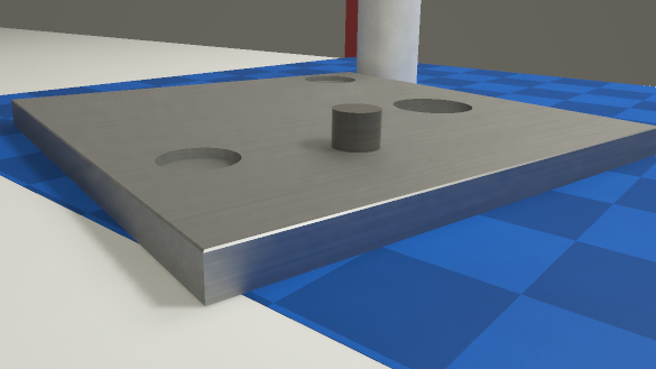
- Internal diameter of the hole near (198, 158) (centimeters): 2.8
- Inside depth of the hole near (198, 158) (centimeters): 0.4
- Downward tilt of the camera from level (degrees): 19
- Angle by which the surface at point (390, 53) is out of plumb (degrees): 0
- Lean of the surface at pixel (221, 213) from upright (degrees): 90
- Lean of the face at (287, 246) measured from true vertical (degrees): 0
